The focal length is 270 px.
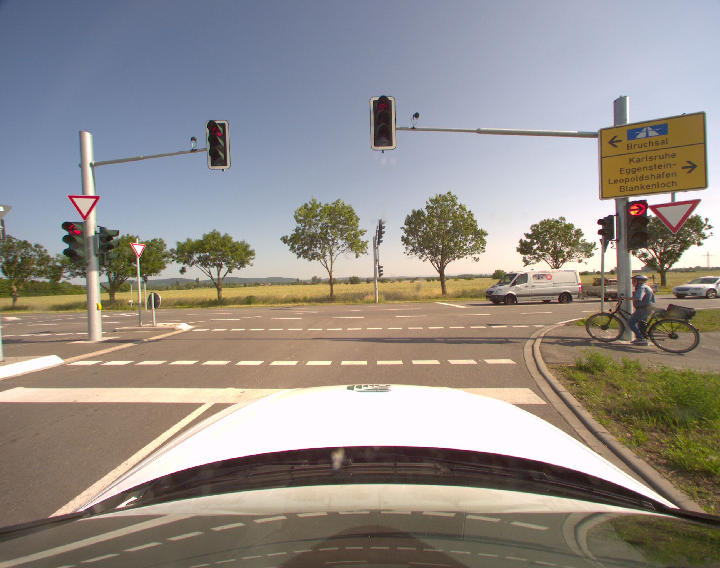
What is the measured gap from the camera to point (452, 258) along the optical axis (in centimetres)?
3823

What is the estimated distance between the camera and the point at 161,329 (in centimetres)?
958

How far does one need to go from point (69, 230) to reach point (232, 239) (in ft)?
90.3

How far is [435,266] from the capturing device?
34.4 meters

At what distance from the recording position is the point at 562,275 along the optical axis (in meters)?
17.7

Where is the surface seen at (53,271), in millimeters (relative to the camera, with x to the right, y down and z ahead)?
(-42301, -1392, 36571)

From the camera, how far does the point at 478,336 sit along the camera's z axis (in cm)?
751

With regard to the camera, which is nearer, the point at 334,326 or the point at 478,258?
the point at 334,326

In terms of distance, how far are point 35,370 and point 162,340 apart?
2710mm

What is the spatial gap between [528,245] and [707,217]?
67.5 feet

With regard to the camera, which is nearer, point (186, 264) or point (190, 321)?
point (190, 321)

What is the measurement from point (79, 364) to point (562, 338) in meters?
10.9

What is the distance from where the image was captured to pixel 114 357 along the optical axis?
5.88 metres

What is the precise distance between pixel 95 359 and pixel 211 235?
30.4m

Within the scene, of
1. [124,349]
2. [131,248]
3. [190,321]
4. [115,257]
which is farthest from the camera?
[190,321]

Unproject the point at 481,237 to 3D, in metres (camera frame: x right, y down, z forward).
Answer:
(14.20, -5.42, 32.79)

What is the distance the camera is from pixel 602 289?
29.9ft

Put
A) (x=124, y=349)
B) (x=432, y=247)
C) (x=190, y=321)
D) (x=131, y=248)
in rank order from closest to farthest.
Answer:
(x=124, y=349) < (x=131, y=248) < (x=190, y=321) < (x=432, y=247)

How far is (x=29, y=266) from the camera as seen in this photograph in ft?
116

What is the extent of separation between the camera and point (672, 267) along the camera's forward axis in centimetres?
3491

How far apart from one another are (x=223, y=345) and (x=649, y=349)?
33.1 ft

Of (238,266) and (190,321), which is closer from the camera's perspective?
(190,321)

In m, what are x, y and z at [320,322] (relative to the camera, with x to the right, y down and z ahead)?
(-1.83, 1.62, 11.12)
